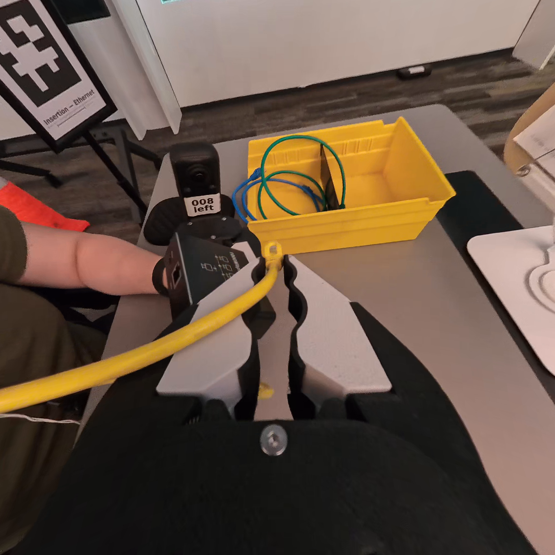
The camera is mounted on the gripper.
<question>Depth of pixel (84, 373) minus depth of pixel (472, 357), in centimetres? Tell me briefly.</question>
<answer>Looks like -23.4 centimeters.</answer>
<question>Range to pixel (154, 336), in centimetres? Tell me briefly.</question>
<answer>I'd estimate 36.6 centimeters.</answer>
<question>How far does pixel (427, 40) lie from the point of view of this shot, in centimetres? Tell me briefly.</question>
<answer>About 216.6 centimeters.</answer>
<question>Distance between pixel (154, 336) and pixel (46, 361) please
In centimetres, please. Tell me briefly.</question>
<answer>They're about 13.7 centimeters apart.</answer>
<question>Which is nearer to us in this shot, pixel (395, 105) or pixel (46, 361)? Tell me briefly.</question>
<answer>Pixel (46, 361) is nearer the lens.</answer>
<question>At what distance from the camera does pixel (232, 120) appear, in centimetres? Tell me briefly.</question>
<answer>Approximately 226.2 centimeters.</answer>
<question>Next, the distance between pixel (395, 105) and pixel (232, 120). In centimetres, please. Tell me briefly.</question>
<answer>I get 149.5 centimeters.</answer>
